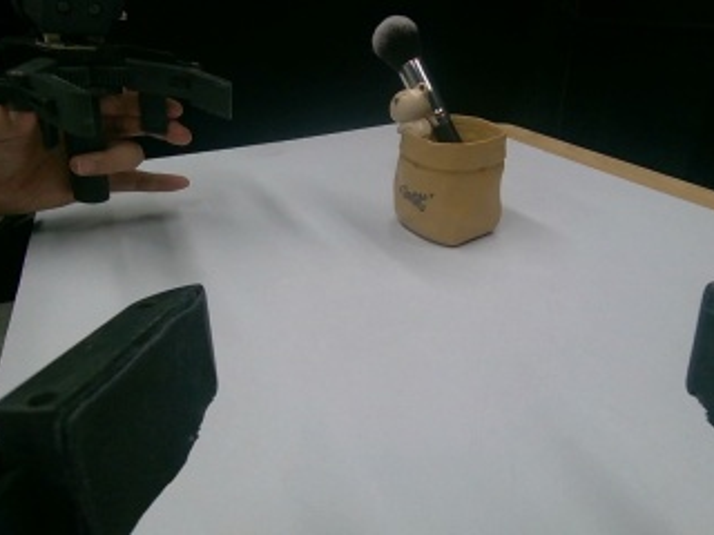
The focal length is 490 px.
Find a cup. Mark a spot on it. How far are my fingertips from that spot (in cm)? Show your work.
Where the fingertips would meet: at (443, 295), depth ≈ 11.2 cm
Cup: at (447, 183), depth ≈ 33.3 cm
Forward = object depth - fingertip depth = 33.3 - 11.2 = 22.1 cm
Right of the fingertips ≈ 2.0 cm
Down from the fingertips ≈ -6.4 cm
Total distance = √(forward² + right² + down²) = √(22.1² + 2.0² + (-6.4)²) = 23.1 cm
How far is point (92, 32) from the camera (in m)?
0.323
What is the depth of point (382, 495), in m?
0.183
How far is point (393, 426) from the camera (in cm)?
21.2
